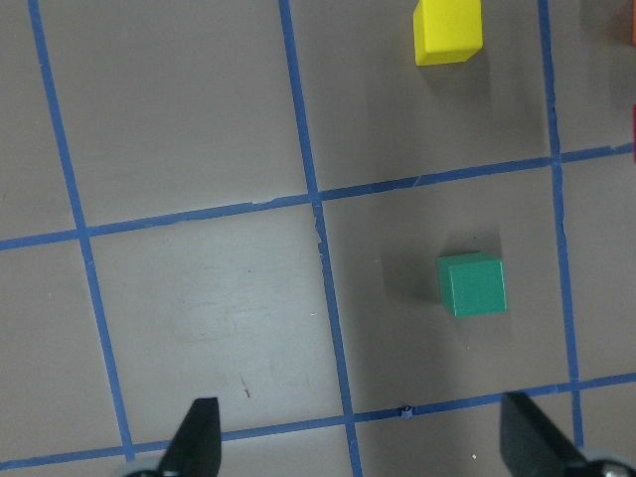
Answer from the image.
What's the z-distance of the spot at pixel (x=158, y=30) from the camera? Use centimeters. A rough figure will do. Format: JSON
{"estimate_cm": 44}

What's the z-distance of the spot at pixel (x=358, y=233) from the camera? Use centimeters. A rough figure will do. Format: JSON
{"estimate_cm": 46}

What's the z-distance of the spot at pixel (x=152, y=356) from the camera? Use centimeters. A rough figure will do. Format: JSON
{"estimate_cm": 48}

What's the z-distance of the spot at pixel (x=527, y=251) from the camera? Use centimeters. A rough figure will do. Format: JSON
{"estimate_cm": 47}

